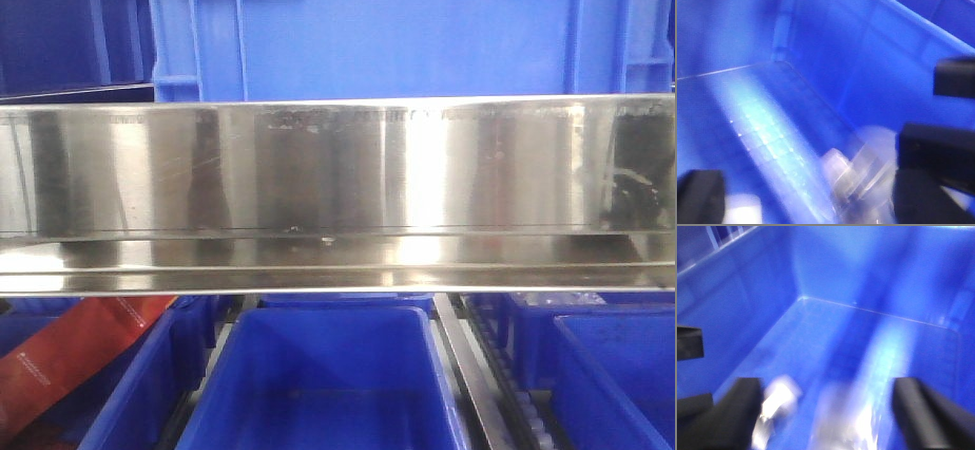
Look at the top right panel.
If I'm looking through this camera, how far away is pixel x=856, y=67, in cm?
35.8 centimeters from the camera.

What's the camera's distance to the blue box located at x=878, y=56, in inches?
13.4 inches, roughly.

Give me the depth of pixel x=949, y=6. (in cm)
Its depth is about 43.1 centimeters.

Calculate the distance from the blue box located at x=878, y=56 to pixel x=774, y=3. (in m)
~0.142 meters

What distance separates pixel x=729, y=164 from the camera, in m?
Roughly 0.312 meters.

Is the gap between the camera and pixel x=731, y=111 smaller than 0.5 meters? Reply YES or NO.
YES

